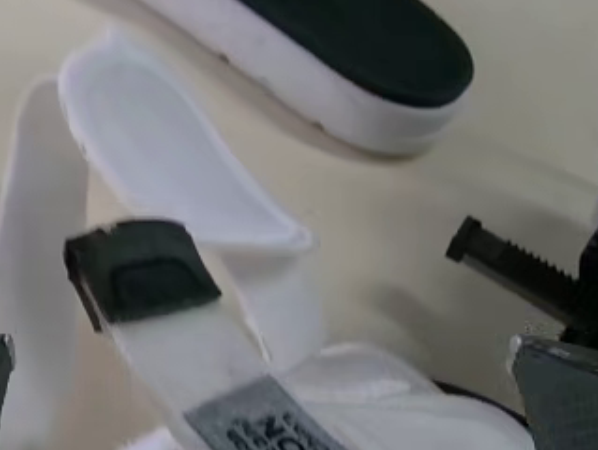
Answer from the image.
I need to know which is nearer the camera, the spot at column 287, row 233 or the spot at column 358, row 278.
the spot at column 287, row 233
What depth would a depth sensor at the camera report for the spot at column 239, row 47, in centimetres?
approx. 28.0 cm
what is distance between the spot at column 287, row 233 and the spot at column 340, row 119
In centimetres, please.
approx. 9.3 cm
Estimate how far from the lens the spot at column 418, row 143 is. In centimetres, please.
approx. 28.7 cm
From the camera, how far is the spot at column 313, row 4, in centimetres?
approx. 28.6 cm
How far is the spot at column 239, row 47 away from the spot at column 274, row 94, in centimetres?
approx. 2.2 cm
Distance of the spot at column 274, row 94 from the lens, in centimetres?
approx. 28.6 cm
